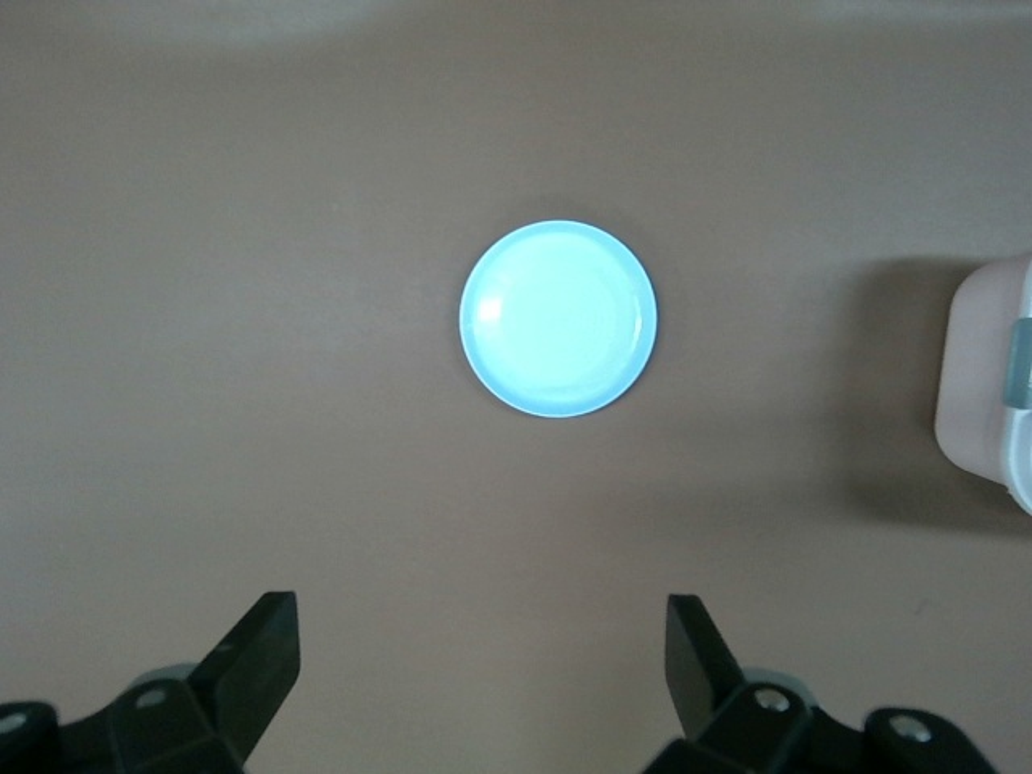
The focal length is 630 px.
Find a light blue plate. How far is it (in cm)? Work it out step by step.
Location: (557, 313)
Endpoints: (460, 319), (655, 319)
Apparent size = 655 - 460 = 195 px
True size ≈ 18.6 cm
Distance = focal length * true size / apparent size = 630 * 18.6 / 195 = 60.1 cm
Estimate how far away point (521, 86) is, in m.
0.599
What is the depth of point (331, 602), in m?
0.645
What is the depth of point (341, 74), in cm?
60.8
